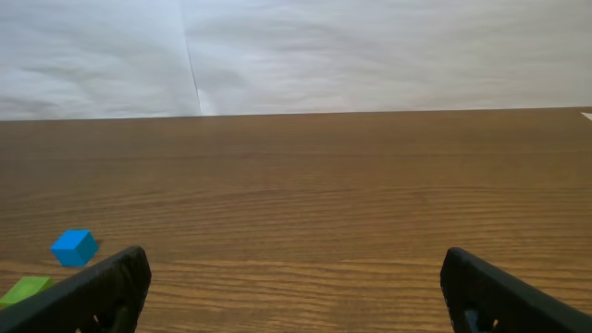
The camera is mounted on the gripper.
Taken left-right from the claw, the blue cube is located 23cm to the left.
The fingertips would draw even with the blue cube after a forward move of 16cm.
